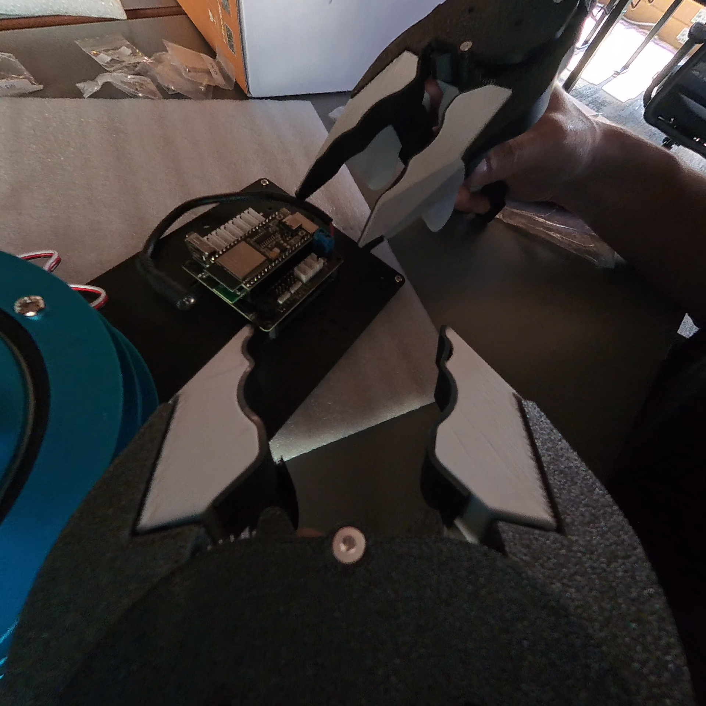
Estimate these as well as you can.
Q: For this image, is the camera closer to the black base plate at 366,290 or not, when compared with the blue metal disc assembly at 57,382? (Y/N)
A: N
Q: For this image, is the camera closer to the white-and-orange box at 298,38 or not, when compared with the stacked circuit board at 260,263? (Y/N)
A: N
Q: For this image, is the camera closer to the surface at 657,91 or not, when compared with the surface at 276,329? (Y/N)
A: N
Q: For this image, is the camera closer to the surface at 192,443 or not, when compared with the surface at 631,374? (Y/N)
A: Y
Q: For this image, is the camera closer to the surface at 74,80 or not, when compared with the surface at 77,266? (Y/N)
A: N
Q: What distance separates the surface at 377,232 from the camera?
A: 160 mm
